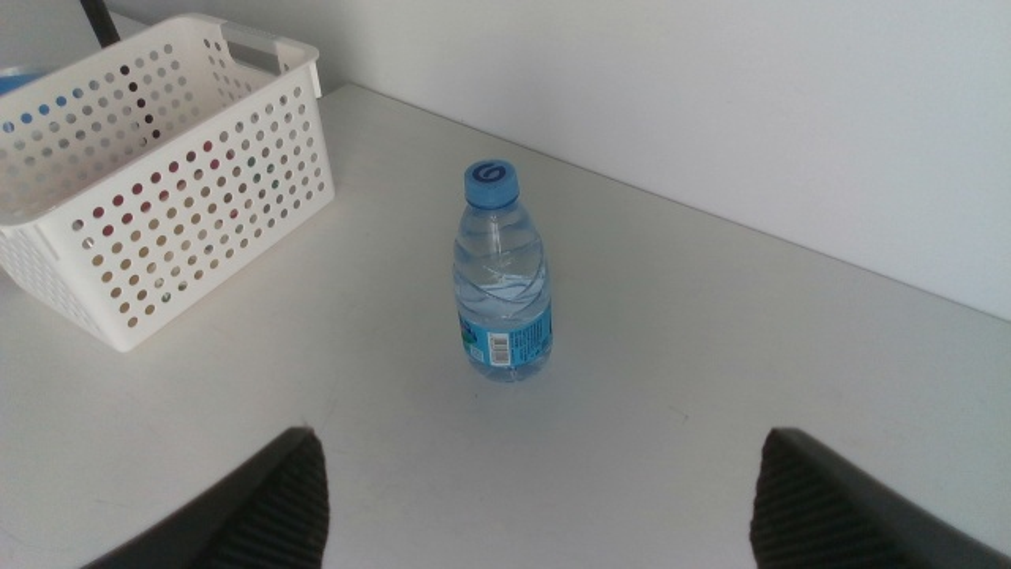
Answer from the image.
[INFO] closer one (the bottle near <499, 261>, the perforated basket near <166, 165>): bottle
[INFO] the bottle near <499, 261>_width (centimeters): 6.0
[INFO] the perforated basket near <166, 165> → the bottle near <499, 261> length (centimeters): 25.7
